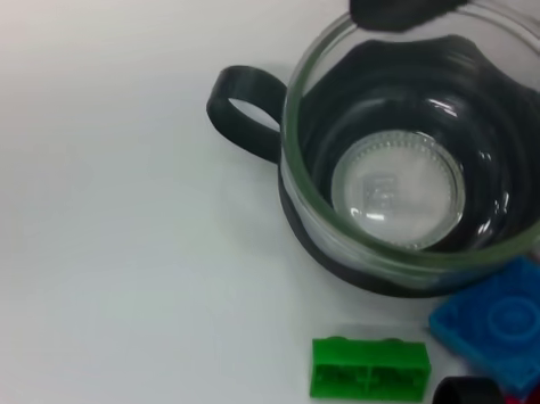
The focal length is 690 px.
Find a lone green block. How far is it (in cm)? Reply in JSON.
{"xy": [369, 369], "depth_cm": 19.5}
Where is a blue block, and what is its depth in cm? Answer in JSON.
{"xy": [500, 330], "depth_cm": 19.6}
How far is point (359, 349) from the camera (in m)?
0.197
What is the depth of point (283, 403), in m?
0.209
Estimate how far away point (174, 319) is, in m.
0.218
